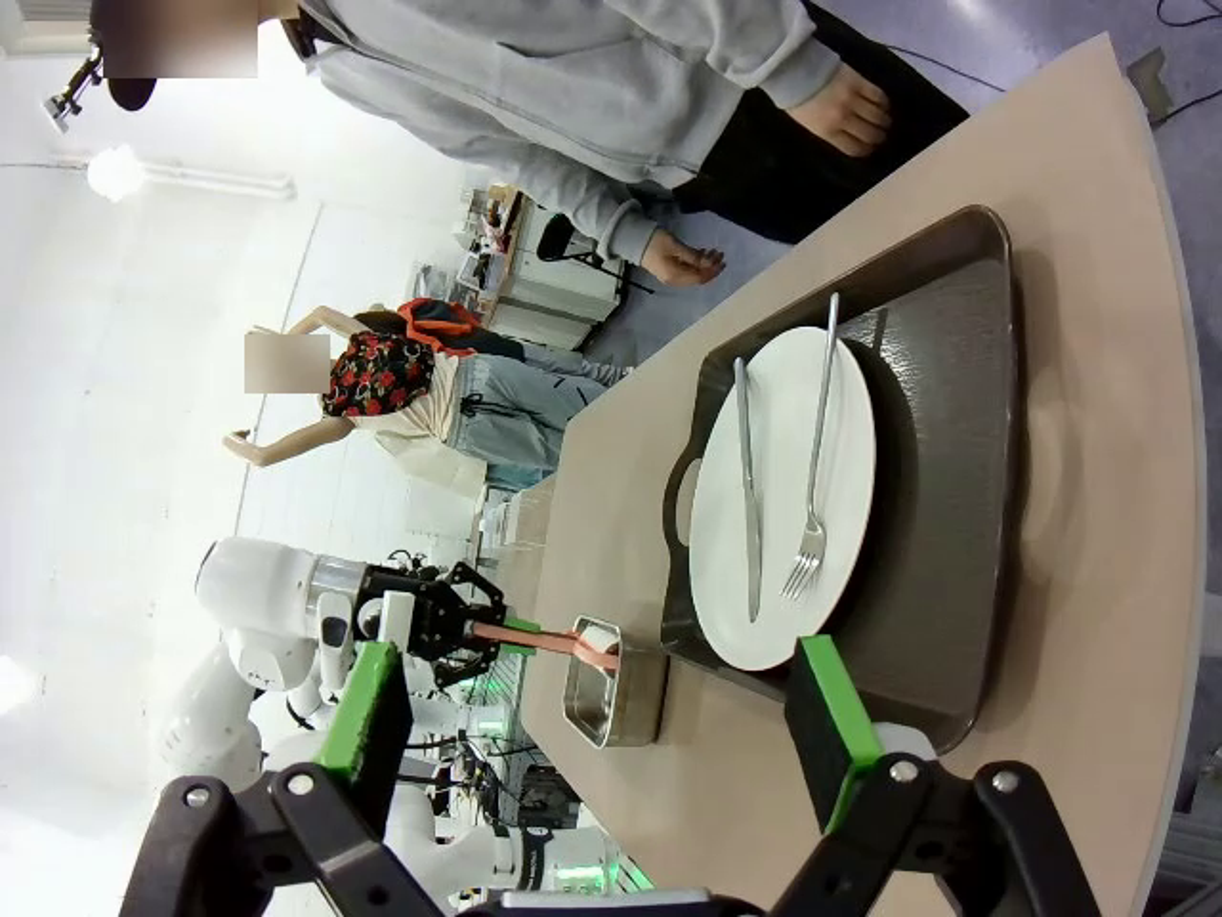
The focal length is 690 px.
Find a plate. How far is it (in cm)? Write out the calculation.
Position in the image: (787, 371)
Edges: (748, 670), (816, 329)
Apparent span = √((816 - 748)² + (670 - 329)²) = 348 px
Real span ≈ 25.3 cm
Distance from the camera = focal length · real span / apparent span = 690 · 25.3 / 348 = 50.2 cm
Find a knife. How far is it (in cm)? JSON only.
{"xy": [739, 367], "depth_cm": 57.7}
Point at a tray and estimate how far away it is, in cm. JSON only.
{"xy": [930, 325], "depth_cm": 38.8}
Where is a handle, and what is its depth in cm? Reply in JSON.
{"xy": [833, 310], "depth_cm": 44.2}
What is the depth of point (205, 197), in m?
3.748
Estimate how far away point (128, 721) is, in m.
3.469
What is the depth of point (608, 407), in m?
1.086
